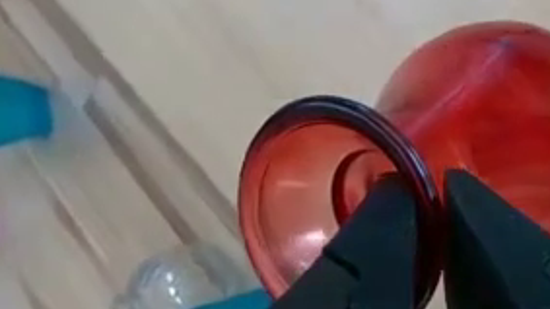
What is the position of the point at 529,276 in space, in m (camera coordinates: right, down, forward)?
(0.028, 0.013, 0.067)

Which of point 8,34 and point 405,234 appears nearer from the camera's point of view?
point 405,234

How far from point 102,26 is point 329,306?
0.31 meters

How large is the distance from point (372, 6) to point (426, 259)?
0.17 meters

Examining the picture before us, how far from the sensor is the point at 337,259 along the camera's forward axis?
7.4cm

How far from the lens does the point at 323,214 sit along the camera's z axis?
4.91 inches

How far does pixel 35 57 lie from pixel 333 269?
62.6cm

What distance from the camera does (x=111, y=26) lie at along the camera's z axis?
0.34 meters

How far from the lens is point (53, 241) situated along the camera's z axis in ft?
2.13

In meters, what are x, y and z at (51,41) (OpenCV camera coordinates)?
(-0.209, -0.108, 0.625)

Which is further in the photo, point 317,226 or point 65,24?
point 65,24

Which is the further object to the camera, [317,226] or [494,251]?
[317,226]

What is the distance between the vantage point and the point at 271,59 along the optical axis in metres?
0.28

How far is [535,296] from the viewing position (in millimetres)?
63

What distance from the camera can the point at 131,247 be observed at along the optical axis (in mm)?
581

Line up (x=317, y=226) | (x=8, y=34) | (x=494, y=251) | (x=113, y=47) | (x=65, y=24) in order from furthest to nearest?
(x=8, y=34) > (x=65, y=24) > (x=113, y=47) > (x=317, y=226) > (x=494, y=251)

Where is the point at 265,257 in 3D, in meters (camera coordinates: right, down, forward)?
(-0.001, 0.020, 0.126)

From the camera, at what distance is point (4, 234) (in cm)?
69.8

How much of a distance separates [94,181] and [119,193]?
34mm

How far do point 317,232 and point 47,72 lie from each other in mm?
561

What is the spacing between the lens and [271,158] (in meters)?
0.12

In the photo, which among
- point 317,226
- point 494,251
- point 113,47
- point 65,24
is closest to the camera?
point 494,251

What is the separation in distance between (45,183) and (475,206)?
613mm
